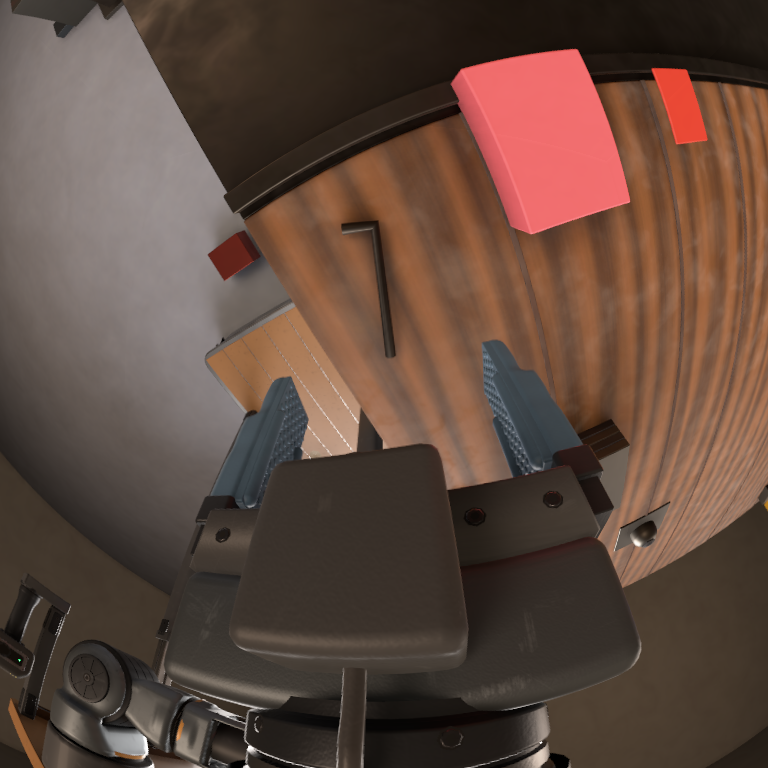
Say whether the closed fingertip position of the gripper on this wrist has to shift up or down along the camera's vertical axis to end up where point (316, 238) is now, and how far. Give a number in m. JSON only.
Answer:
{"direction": "up", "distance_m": 0.119}

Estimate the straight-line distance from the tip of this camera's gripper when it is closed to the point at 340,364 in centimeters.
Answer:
16.6

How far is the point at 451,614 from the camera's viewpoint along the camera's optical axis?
0.101 feet

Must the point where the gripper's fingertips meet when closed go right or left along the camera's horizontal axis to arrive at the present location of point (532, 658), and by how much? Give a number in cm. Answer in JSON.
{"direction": "right", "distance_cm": 2.1}

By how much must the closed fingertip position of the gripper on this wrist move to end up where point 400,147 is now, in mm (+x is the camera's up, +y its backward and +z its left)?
(182, -51, -10)

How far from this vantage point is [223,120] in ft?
0.616

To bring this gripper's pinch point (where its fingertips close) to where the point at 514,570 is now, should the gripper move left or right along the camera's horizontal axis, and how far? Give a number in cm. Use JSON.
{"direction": "right", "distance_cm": 2.2}

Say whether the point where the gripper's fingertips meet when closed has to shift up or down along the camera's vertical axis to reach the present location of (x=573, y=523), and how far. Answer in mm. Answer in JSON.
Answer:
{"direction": "down", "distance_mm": 29}

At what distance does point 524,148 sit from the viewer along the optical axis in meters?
0.170

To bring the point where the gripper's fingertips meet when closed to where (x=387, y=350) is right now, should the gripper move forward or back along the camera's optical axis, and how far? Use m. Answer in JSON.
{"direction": "forward", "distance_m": 0.140}

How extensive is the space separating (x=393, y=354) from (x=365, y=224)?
0.119 m

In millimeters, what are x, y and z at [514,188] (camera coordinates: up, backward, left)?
(135, -188, -90)

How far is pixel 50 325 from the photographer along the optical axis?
106.4cm

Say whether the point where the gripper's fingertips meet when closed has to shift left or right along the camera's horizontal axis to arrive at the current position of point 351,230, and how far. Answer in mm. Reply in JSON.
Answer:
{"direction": "left", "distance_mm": 28}

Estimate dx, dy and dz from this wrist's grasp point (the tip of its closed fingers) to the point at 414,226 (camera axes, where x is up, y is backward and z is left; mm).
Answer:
(127, -87, -22)

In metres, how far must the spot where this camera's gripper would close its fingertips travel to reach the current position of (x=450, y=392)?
0.190

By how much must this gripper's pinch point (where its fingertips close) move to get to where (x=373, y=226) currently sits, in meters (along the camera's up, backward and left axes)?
(0.122, -0.079, 0.011)

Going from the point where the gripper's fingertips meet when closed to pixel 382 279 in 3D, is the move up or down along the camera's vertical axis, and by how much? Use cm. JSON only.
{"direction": "up", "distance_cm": 8.5}
